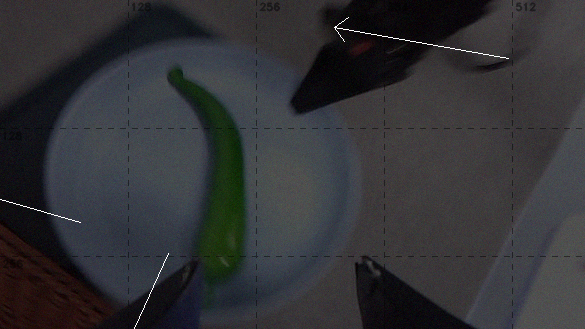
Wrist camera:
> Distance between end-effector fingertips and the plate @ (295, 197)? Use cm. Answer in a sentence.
From the end effector fingertips to the plate @ (295, 197) it is 29.7 centimeters.
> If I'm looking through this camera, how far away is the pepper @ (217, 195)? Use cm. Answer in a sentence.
The camera is separated from the pepper @ (217, 195) by 34.0 centimeters.
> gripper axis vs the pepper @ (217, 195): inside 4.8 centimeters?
no
